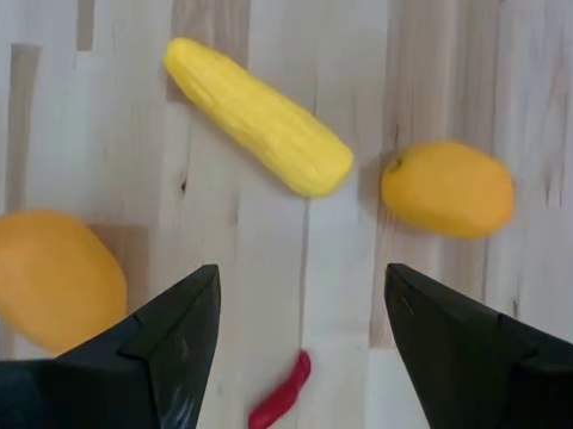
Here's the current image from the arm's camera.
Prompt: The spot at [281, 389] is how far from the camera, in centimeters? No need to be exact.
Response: Close to 23 centimeters.

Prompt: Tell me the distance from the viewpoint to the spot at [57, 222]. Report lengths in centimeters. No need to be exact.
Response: It's roughly 18 centimeters from the lens.

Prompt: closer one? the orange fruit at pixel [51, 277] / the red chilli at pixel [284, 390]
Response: Pretty sure it's the orange fruit.

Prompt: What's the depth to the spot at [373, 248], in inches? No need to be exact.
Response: Around 10 inches.

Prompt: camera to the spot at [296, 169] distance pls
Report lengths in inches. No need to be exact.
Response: I'd say 8 inches.

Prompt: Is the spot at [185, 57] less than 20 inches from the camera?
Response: Yes.

